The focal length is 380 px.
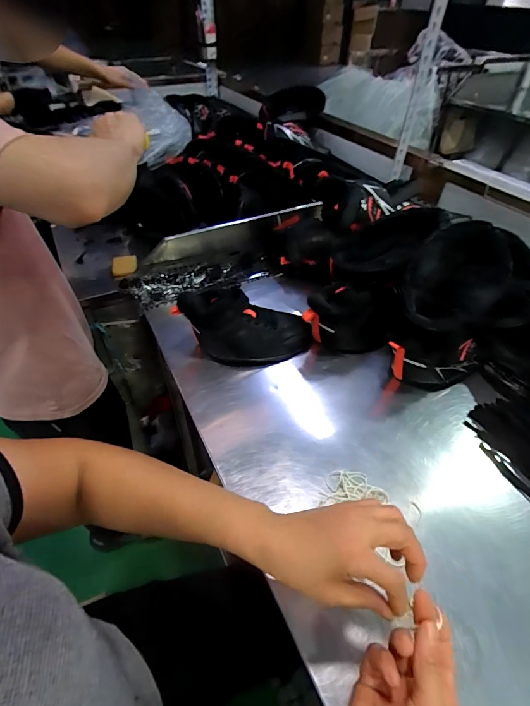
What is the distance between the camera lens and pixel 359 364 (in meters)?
0.66

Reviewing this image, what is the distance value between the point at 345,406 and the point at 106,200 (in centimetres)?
43.7

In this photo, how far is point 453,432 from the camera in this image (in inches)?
21.75

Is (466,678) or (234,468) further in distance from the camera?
(234,468)

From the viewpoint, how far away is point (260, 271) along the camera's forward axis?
861mm

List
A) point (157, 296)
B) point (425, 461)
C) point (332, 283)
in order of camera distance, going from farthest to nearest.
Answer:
point (157, 296)
point (332, 283)
point (425, 461)

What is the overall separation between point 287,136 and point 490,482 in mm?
1035

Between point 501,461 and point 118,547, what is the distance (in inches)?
43.84

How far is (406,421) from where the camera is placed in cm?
57.6

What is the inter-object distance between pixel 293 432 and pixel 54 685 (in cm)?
37.7

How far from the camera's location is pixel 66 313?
0.60 metres

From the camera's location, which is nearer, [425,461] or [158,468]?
[158,468]

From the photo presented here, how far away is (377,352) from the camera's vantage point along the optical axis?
663 millimetres

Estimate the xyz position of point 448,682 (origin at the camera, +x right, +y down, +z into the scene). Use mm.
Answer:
(145, 260, 296)

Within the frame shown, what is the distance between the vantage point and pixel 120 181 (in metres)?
0.39

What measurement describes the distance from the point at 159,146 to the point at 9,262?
2.712 ft

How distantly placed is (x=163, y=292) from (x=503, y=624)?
737 millimetres

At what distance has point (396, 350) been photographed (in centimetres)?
57.0

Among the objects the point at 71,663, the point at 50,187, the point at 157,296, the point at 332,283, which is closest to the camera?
the point at 71,663

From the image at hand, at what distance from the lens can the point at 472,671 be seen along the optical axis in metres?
0.37

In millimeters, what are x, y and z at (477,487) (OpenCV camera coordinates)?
(280, 177, 493)

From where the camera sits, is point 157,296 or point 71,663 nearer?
point 71,663

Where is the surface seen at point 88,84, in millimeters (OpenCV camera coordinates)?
(-758, -1151, 1609)
